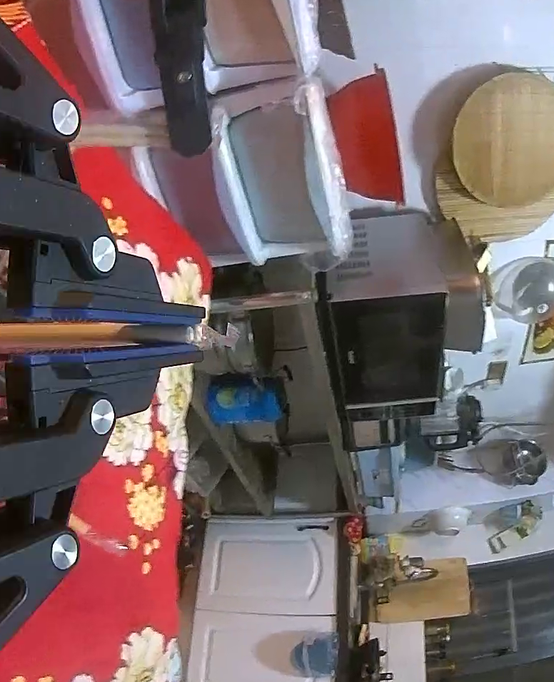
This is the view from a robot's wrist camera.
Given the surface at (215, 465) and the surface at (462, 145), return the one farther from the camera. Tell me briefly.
The surface at (215, 465) lies farther out.

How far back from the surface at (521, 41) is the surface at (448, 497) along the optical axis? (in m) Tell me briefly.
That's about 1.15 m.

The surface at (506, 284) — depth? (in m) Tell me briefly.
Depth: 1.24 m.

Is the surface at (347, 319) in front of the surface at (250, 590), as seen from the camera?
yes

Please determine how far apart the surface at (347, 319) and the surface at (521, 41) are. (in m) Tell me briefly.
My estimate is 0.81 m.

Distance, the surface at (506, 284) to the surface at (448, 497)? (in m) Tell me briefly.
1.14 m or so.

